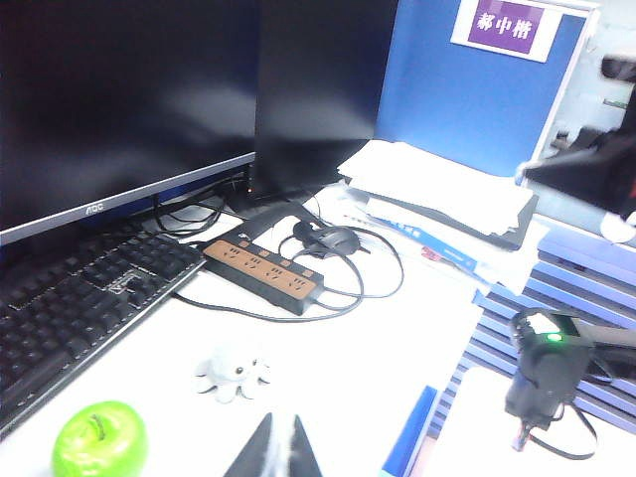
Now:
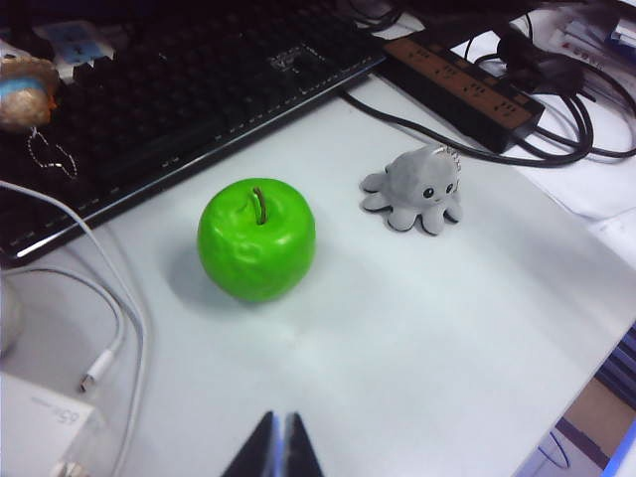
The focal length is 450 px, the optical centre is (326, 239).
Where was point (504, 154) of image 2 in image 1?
[303, 315]
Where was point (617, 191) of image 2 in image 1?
[387, 323]
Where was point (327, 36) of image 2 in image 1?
[154, 256]
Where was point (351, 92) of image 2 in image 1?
[181, 292]
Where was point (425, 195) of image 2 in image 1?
[237, 372]
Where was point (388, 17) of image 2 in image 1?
[211, 218]
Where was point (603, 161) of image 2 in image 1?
[379, 299]
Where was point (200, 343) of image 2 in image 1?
out of view
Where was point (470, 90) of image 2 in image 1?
[271, 274]
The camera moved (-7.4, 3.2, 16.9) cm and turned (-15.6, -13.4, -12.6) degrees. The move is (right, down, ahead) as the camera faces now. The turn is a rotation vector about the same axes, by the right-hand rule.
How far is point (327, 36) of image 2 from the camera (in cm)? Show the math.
Match in image 1: (154, 256)
Lens distortion: small
Without the rotation = (154, 256) rotated by (15.6, 13.4, 12.6) degrees = (276, 108)
Shift in y = 108 - 36 = 72 px
Pixels from centre = 108 - 239 = -131 px
Depth = (focal length * move down - pixels from centre * move ahead) / shift = (450 * 3.2 - (-131) * 16.9) / 72 = (1440 - (-2213.9)) / 72 = 3653.9 / 72 = 50.7 cm
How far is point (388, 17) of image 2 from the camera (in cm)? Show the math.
Match in image 1: (211, 218)
Lens distortion: small
Without the rotation = (211, 218) rotated by (15.6, 13.4, 12.6) degrees = (336, 79)
Shift in y = 79 - 17 = 62 px
Pixels from centre = 79 - 239 = -160 px
Depth = (focal length * move down - pixels from centre * move ahead) / shift = (450 * 3.2 - (-160) * 16.9) / 62 = (1440 - (-2704)) / 62 = 4144 / 62 = 66.8 cm
